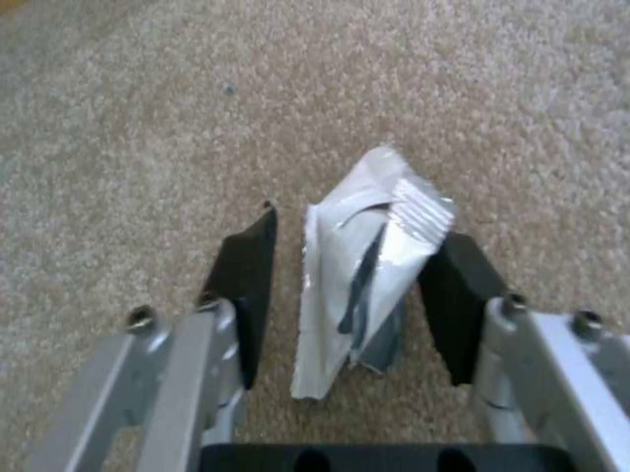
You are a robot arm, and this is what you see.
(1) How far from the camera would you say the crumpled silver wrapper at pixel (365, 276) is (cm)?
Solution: 10.4 centimeters
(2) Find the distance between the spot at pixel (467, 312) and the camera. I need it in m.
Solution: 0.089 meters
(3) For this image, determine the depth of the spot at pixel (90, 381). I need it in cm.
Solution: 6.5 centimeters
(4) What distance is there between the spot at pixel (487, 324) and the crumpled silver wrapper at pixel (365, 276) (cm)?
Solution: 3.7 centimeters
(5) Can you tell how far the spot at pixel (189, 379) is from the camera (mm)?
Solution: 63 millimeters
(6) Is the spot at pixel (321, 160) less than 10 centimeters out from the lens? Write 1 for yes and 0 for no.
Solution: 0
